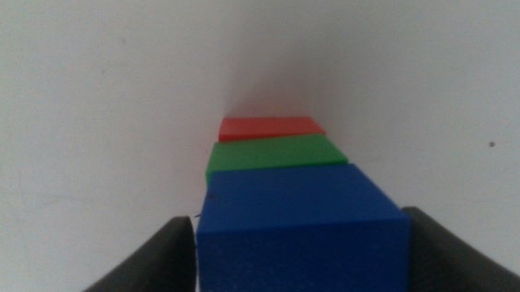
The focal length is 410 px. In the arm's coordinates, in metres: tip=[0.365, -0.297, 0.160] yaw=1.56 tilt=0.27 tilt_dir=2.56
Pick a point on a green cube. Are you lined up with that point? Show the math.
Green cube: pixel (268, 154)
Where the gripper would land: (305, 239)
Offset right in the picture ≈ -0.003 m
Offset up in the picture ≈ 0.013 m
Picture right, in the arm's axes = (cos(yaw), sin(yaw)) = (cos(1.56), sin(1.56)) = (0.011, 1.000)
Picture up, in the arm's axes = (-sin(yaw), cos(yaw)) = (-1.000, 0.011)
Move = offset right × picture right + offset up × picture up = -0.003 × (0.011, 1.000) + 0.013 × (-1.000, 0.011) = (-0.013, -0.003) m
Target = tip + move = (0.365, -0.297) + (-0.013, -0.003) = (0.352, -0.300) m
Length of the move = √((-0.013)² + (-0.003)²) = 0.013 m
Lined up (within 0.02 m)? 0.013 < 0.02, so yes
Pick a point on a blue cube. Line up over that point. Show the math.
Blue cube: pixel (301, 242)
Where the gripper would land: (305, 239)
Offset right in the picture ≈ -0.002 m
Offset up in the picture ≈ 0.002 m
Picture right, in the arm's axes = (cos(yaw), sin(yaw)) = (cos(1.56), sin(1.56)) = (0.011, 1.000)
Picture up, in the arm's axes = (-sin(yaw), cos(yaw)) = (-1.000, 0.011)
Move = offset right × picture right + offset up × picture up = -0.002 × (0.011, 1.000) + 0.002 × (-1.000, 0.011) = (-0.002, -0.002) m
Target = tip + move = (0.365, -0.297) + (-0.002, -0.002) = (0.363, -0.299) m
Length of the move = √((-0.002)² + (-0.002)²) = 0.003 m
Lined up before moving (within 0.02 m)? 0.003 < 0.02, so yes
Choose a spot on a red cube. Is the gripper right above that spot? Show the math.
Red cube: pixel (268, 126)
Where the gripper would land: (305, 239)
Offset right in the picture ≈ 0.002 m
Offset up in the picture ≈ 0.021 m
Picture right, in the arm's axes = (cos(yaw), sin(yaw)) = (cos(1.56), sin(1.56)) = (0.011, 1.000)
Picture up, in the arm's axes = (-sin(yaw), cos(yaw)) = (-1.000, 0.011)
Move = offset right × picture right + offset up × picture up = 0.002 × (0.011, 1.000) + 0.021 × (-1.000, 0.011) = (-0.021, 0.002) m
Target = tip + move = (0.365, -0.297) + (-0.021, 0.002) = (0.344, -0.295) m
Length of the move = √((-0.021)² + 0.002²) = 0.021 m
Lined up (within 0.02 m)? 0.021 ≥ 0.02, so no
